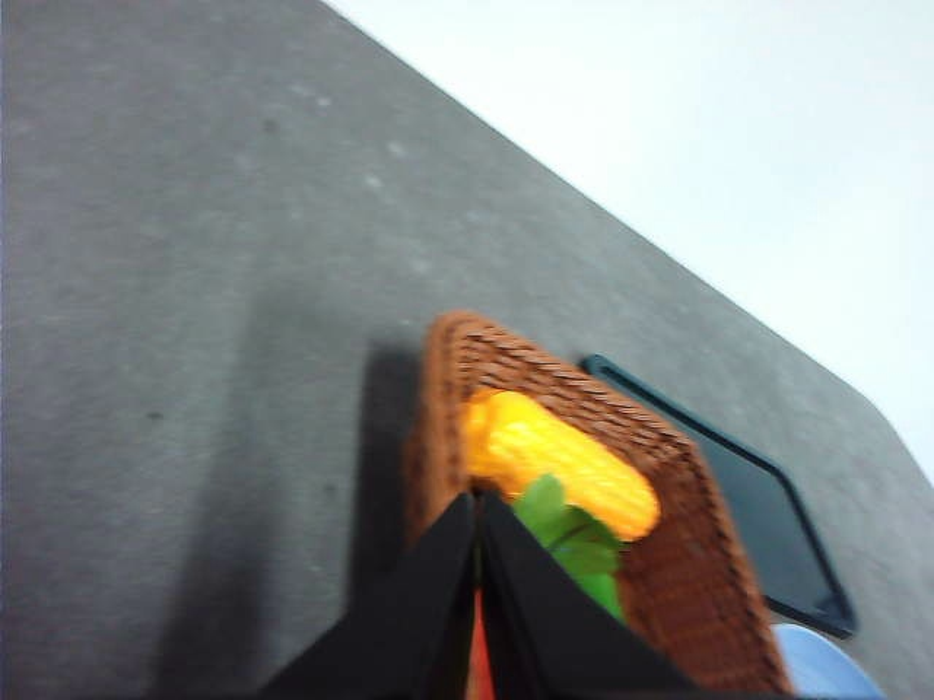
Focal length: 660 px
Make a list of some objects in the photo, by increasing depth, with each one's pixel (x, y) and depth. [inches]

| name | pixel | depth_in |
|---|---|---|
| green leafy toy vegetable | [580, 541] | 10.0 |
| yellow toy corn | [511, 441] | 11.4 |
| brown woven basket | [688, 588] | 13.4 |
| light blue plate | [816, 667] | 16.9 |
| dark green tray | [799, 581] | 20.4 |

